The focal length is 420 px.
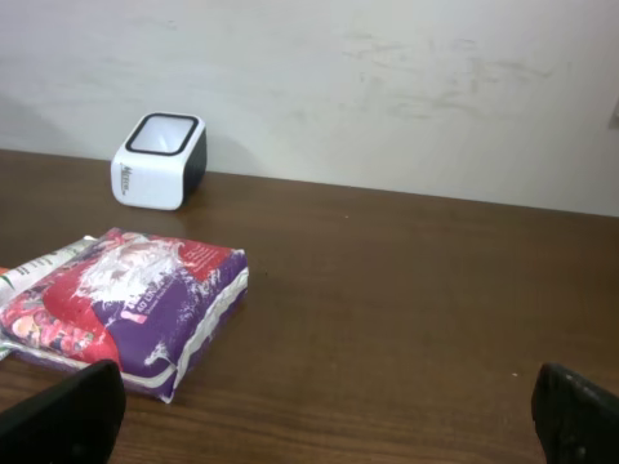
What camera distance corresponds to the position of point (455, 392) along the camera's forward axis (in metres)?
0.305

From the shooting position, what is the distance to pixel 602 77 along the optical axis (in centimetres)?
51.4

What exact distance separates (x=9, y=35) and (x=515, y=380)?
2.433 ft

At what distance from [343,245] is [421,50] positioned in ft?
0.895

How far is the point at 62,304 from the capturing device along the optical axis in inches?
11.11

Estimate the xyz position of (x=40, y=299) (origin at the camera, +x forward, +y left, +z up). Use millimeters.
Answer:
(288, 181, -46)

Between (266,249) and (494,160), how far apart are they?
1.166ft

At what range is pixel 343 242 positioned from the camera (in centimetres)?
48.4

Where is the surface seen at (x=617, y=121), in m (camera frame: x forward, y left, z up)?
(0.537, -0.412, 0.148)

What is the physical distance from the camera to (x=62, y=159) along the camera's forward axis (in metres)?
0.653

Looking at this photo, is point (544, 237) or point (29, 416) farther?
point (544, 237)

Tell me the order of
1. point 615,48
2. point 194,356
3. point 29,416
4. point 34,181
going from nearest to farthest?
point 29,416
point 194,356
point 615,48
point 34,181

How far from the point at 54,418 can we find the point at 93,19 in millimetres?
629

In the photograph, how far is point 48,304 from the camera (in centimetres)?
28.4

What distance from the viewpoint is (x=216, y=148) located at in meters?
0.630

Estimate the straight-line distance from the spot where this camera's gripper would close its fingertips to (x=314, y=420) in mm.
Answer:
206

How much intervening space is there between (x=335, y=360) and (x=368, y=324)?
0.053 m

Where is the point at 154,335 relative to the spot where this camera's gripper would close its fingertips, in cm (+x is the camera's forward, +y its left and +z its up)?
(17.3, 10.1, -3.1)

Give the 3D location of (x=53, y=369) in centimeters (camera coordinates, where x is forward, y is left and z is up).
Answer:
(30.4, 18.2, -9.8)

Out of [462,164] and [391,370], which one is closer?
[391,370]

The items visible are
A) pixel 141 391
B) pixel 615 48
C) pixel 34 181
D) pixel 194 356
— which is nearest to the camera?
pixel 141 391

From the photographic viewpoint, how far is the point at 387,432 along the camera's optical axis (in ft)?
0.899

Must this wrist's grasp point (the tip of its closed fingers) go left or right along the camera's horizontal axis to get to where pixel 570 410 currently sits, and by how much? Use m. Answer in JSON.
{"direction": "right", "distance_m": 0.047}

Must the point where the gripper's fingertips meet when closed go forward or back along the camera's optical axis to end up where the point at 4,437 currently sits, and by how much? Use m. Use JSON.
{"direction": "back", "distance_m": 0.031}

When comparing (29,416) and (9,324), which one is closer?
(29,416)

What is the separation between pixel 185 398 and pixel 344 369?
11.7cm

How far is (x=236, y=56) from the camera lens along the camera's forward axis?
0.561 m
